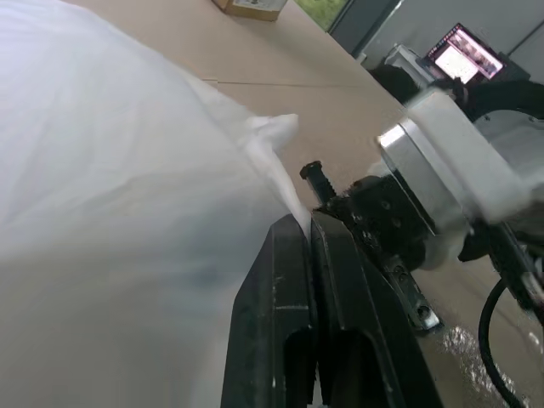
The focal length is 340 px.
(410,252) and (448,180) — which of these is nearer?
(448,180)

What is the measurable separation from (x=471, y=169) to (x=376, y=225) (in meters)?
0.04

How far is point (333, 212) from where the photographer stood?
0.500 ft

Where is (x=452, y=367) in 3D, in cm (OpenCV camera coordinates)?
(12.3, 11.1, 22.5)

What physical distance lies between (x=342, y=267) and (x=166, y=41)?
322mm

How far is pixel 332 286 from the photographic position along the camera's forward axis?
62 millimetres

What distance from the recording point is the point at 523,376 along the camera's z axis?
257 mm

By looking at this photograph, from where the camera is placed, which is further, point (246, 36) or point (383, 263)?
point (246, 36)

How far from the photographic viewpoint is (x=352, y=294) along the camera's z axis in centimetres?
6.1

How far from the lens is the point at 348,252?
2.76 inches

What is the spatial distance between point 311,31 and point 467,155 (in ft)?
1.93

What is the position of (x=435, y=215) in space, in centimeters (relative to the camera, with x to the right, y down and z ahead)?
(6.0, 0.4, 12.1)

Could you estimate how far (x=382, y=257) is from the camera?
5.78 inches

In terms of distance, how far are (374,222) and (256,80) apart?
0.27 meters

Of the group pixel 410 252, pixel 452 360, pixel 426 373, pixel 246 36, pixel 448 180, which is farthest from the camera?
pixel 246 36

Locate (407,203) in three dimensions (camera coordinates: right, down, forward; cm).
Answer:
(5.3, 0.0, 13.1)

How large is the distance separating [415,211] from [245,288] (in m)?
0.09

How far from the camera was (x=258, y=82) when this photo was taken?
365 millimetres

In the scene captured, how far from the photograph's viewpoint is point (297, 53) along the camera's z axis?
0.49 m

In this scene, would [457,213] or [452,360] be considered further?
[452,360]

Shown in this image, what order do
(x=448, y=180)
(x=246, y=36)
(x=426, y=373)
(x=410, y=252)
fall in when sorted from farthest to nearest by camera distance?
1. (x=246, y=36)
2. (x=410, y=252)
3. (x=448, y=180)
4. (x=426, y=373)

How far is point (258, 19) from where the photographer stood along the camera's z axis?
0.49m

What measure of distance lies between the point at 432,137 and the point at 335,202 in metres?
0.05
